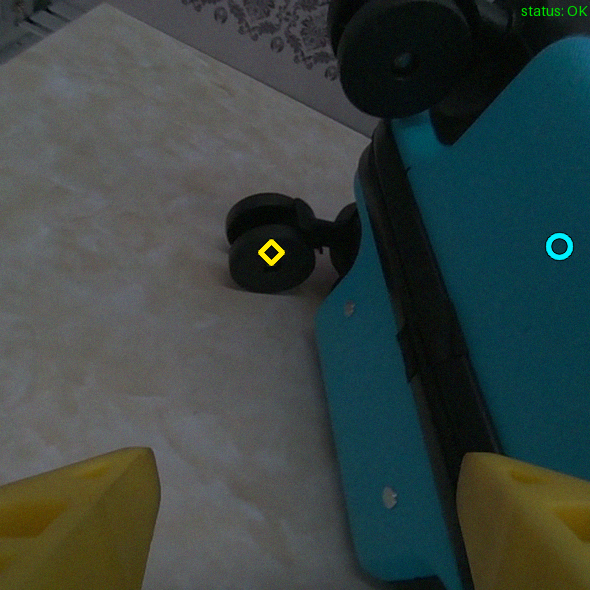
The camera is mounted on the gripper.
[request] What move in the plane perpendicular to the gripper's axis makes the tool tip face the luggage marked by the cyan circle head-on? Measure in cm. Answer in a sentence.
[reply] Go 8.3 cm to the right and 1.8 cm up.
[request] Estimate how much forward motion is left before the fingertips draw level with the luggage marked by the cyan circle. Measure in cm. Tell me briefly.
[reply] Something like 8.2 cm.
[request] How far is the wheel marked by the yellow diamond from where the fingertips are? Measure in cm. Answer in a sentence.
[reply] I estimate 22.0 cm.
